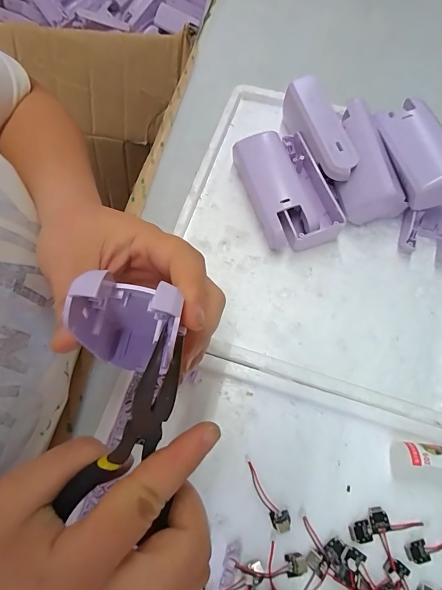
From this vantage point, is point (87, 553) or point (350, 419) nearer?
point (87, 553)

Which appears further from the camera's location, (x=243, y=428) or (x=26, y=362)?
(x=243, y=428)

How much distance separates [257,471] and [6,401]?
0.17m

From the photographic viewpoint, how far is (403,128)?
0.971ft

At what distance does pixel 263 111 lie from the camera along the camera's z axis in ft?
1.17

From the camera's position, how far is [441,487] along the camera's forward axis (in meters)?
0.23

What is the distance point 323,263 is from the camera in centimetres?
29.8

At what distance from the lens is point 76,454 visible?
0.16m

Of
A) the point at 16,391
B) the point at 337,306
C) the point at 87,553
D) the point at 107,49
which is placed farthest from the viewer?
the point at 107,49

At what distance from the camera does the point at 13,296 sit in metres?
0.20

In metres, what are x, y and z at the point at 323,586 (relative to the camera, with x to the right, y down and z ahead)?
(0.066, 0.186, 0.220)

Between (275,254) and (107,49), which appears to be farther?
(107,49)

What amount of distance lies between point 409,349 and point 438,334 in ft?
0.09

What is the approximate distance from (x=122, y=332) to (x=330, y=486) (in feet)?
0.59

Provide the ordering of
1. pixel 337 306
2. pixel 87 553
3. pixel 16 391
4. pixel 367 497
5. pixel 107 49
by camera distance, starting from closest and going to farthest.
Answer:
pixel 87 553 < pixel 16 391 < pixel 367 497 < pixel 337 306 < pixel 107 49

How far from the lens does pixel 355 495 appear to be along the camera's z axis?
23.8 centimetres

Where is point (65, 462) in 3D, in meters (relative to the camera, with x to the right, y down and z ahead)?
(-0.069, 0.074, 0.153)

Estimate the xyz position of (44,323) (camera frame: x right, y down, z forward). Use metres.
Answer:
(-0.111, 0.018, 0.216)

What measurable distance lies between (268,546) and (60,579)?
0.513 feet

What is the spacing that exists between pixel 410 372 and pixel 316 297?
90 millimetres

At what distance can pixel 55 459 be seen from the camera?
15.3 cm

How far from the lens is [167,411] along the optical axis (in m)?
0.15

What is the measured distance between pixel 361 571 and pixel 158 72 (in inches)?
21.82
